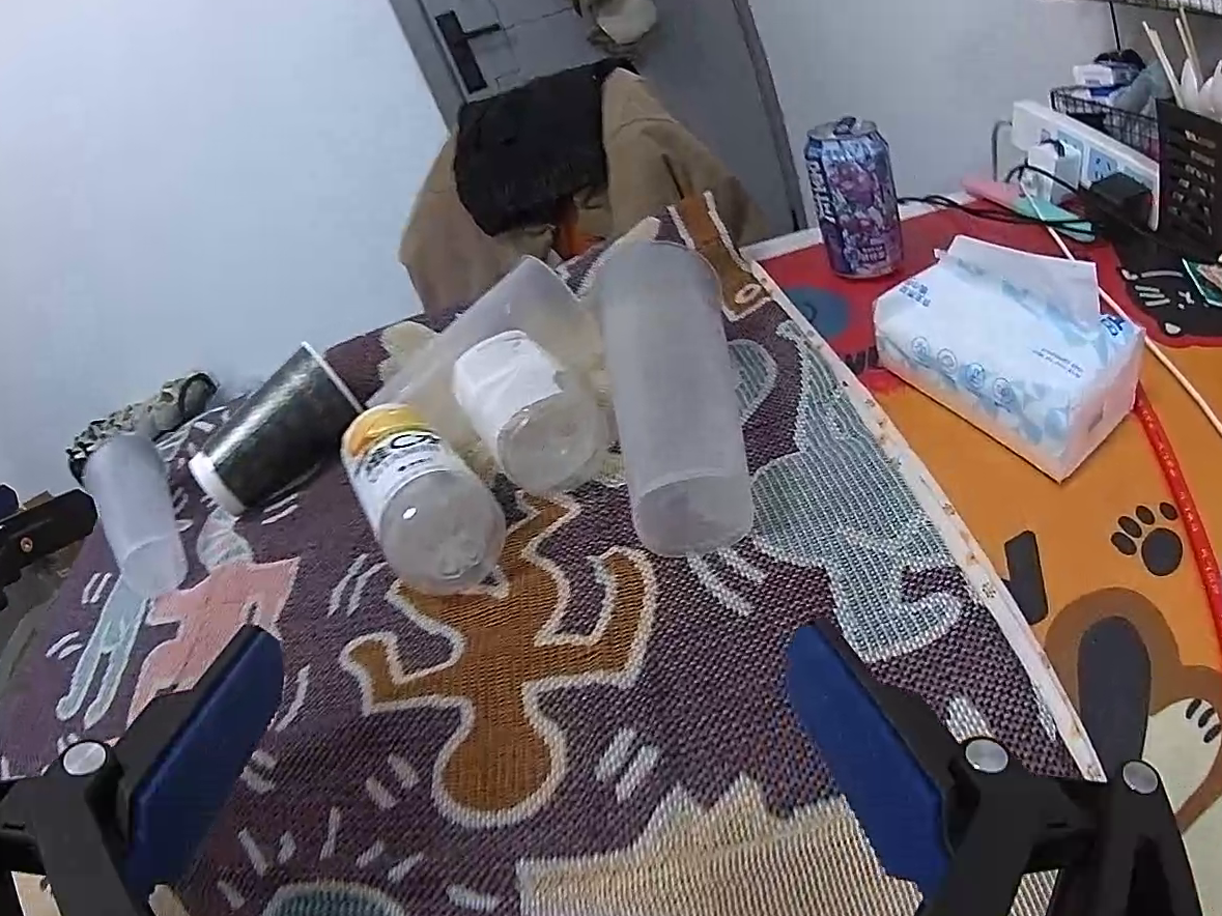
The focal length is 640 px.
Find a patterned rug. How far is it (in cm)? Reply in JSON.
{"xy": [535, 823], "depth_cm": 21.2}
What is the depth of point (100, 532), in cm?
54.0
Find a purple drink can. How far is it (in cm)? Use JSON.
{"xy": [846, 154], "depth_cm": 37.2}
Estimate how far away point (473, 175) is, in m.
0.98
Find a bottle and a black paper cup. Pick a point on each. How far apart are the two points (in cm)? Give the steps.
Bottle: pixel (437, 524), depth ≈ 30.8 cm
Black paper cup: pixel (287, 426), depth ≈ 45.9 cm
Difference in the image plane ≈ 14.9 cm
Depth difference = 45.9 - 30.8 = 15.1 cm
Total distance = √(difference in the image plane² + depth difference²) = √(14.9² + 15.1²) = 21.2 cm
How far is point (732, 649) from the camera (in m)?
0.24
